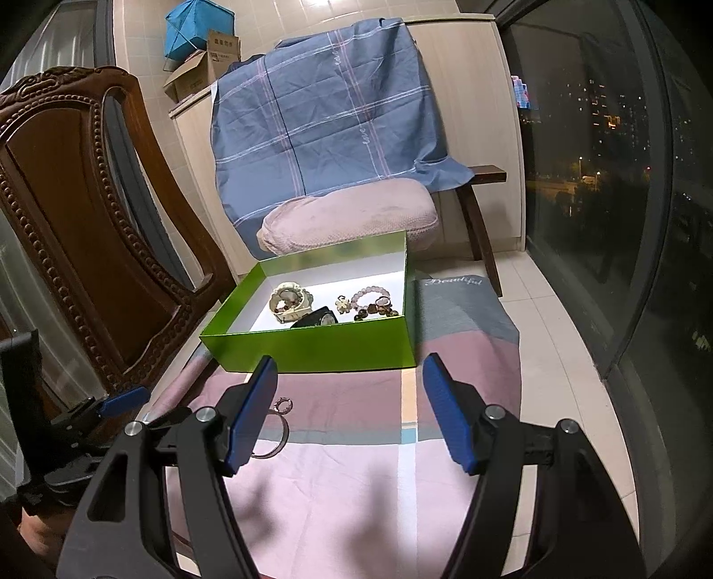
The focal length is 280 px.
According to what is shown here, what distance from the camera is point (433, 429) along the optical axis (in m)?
0.215

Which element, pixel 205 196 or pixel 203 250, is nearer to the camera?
pixel 203 250

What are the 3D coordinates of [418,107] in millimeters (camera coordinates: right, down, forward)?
(242, -670, 824)

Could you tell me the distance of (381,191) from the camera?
633 mm

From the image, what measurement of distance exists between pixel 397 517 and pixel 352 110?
1133 millimetres

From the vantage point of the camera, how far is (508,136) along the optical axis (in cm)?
85.2

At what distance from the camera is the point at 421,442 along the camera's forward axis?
0.208m

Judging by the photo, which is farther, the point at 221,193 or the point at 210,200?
the point at 210,200

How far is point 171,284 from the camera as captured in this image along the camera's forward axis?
35.1cm

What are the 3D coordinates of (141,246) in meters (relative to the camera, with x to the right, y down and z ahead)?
(-0.308, -0.064, 0.309)

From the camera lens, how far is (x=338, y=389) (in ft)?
0.944

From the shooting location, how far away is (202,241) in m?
0.420

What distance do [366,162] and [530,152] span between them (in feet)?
2.308

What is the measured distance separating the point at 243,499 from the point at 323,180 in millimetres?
1028

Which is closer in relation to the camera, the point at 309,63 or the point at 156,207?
the point at 309,63

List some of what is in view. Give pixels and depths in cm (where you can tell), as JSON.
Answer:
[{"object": "bangle", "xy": [276, 439]}, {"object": "box", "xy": [321, 350], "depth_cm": 28.7}, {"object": "ring", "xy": [283, 405]}]

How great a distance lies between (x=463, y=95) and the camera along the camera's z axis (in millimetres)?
798

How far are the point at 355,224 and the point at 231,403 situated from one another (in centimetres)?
43.0
